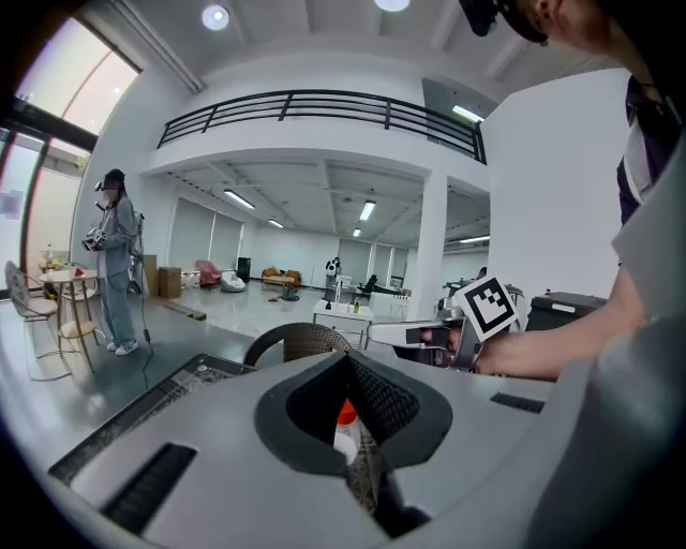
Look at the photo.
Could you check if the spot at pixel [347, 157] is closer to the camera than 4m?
yes
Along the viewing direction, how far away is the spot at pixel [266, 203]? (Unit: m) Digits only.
3.86
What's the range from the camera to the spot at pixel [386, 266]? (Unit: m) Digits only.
5.16
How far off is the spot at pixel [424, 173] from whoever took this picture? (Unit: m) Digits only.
1.62
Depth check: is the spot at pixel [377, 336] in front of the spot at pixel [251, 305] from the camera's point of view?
yes
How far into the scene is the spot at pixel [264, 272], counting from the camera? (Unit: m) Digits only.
5.07
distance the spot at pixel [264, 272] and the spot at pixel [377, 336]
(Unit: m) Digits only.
5.56
